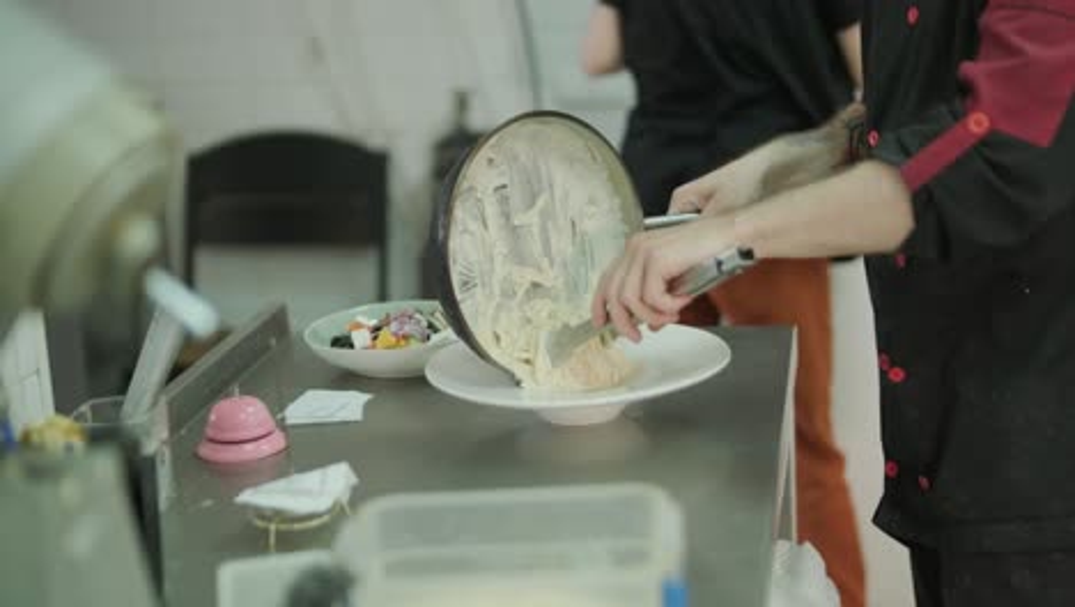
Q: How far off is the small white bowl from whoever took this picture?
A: Close to 2.25m.
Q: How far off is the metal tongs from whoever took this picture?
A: Close to 1.90m.
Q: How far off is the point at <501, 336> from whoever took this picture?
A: Close to 2.05m.
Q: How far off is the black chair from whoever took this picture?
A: Close to 3.92m.
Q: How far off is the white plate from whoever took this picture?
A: Close to 2.03m.
